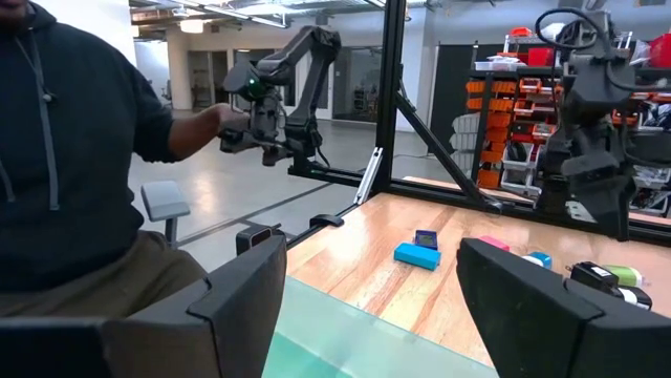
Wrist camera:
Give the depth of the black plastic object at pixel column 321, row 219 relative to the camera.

63.1 cm

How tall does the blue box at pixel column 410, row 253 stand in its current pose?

1.7 cm

